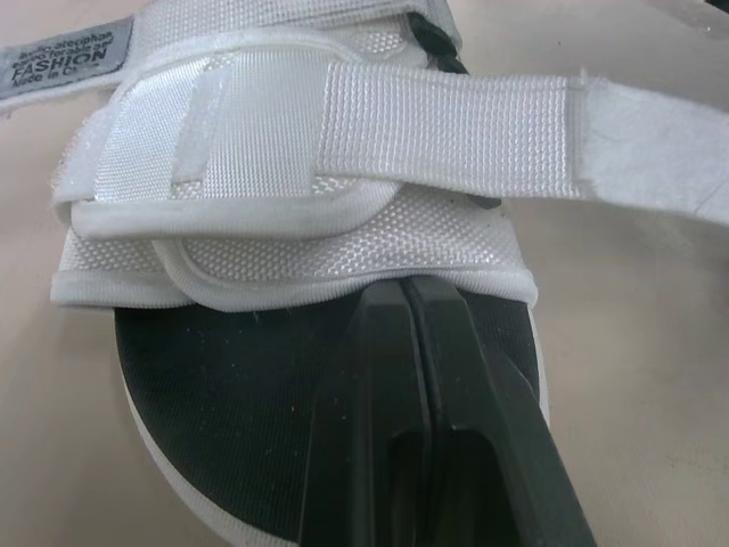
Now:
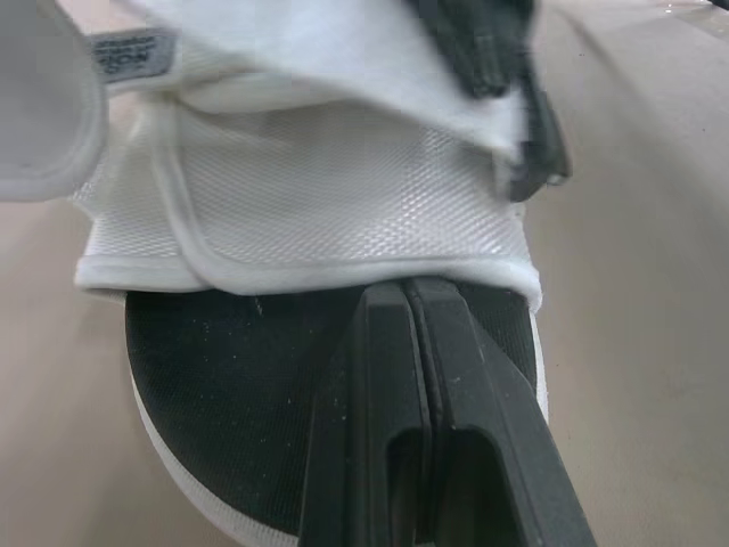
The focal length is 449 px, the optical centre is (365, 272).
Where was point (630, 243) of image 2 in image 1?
[622, 233]
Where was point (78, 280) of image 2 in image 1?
[53, 296]
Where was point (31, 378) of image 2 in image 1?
[14, 398]
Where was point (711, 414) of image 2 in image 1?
[709, 405]
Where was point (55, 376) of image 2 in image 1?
[39, 395]
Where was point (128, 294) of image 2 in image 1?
[111, 307]
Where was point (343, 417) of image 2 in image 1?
on the gripper
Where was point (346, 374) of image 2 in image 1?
on the gripper
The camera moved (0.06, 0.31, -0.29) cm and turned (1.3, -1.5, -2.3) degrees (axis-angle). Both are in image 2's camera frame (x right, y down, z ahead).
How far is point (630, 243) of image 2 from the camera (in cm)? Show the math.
Match in image 1: (622, 233)
Lens distortion: small
With the camera's turn undone = (622, 233) rotated by (-1.3, 1.5, 2.3) degrees = (639, 253)
Disparity in y = 253 − 243 = 10 px
Pixels from centre = 253 − 272 = -19 px
Depth = (focal length × move down − pixels from centre × move ahead) ÷ disparity = (449 × 0.31 − (-19) × (-0.29)) ÷ 10 = (139.19 − 5.51) ÷ 10 = 133.68 ÷ 10 = 13.4 cm
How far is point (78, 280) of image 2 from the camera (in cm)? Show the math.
Match in image 1: (53, 296)
Lens distortion: small
With the camera's turn undone = (53, 296) rotated by (-1.3, 1.5, 2.3) degrees = (69, 294)
Disparity in y = 294 − 280 = 14 px
Pixels from centre = 294 − 272 = 22 px
Depth = (focal length × move down − pixels from centre × move ahead) ÷ disparity = (449 × 0.31 − 22 × (-0.29)) ÷ 14 = (139.19 − (-6.38)) ÷ 14 = 145.57 ÷ 14 = 10.4 cm
